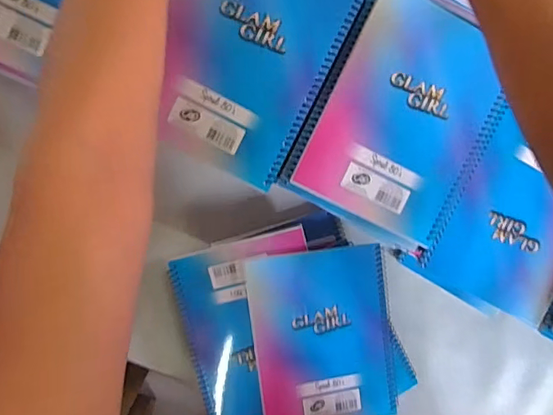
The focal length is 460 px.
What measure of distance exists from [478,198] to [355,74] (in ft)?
0.55

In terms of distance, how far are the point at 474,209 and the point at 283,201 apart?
0.21 metres

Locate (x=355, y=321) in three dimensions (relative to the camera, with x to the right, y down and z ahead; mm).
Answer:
(87, 125, 495)

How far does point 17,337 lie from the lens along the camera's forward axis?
0.606 ft

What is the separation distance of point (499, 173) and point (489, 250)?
77mm

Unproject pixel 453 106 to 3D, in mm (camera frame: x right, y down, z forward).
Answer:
(164, -92, 421)

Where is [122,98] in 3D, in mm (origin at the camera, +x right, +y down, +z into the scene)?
(-82, -58, 260)

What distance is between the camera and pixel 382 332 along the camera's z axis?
500 millimetres

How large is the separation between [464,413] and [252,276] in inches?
13.04

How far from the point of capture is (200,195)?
0.52 m

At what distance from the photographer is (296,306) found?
0.49 meters

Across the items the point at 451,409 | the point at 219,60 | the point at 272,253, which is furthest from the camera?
the point at 451,409

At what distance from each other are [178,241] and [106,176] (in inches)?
11.55

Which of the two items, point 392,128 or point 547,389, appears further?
point 547,389

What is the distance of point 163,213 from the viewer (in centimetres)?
52.1

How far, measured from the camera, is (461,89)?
1.375ft

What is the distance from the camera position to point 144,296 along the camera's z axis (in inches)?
20.78

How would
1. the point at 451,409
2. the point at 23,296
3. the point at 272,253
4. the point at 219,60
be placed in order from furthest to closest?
the point at 451,409 > the point at 272,253 > the point at 219,60 > the point at 23,296

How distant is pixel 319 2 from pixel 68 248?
307mm

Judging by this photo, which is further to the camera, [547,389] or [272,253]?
[547,389]

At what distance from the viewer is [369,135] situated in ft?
1.38

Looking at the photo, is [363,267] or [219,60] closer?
[219,60]

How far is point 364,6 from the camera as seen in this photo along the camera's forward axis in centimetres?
41.3
